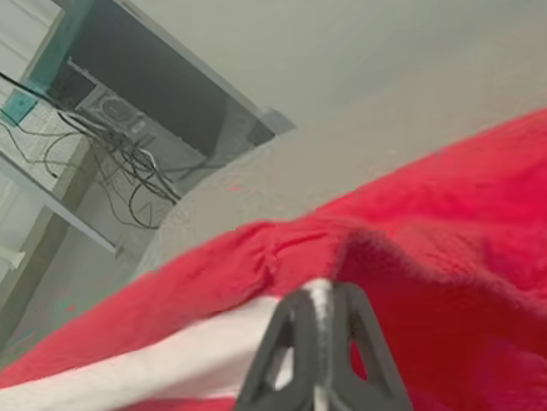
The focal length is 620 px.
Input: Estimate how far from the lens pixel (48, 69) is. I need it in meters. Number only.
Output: 1.280
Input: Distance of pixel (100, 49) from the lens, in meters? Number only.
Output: 1.361
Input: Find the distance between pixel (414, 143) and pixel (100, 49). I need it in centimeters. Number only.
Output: 109.5
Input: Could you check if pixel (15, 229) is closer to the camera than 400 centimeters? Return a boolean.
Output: true
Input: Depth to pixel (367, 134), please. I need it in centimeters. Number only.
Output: 47.8
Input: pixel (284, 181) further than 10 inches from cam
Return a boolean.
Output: true
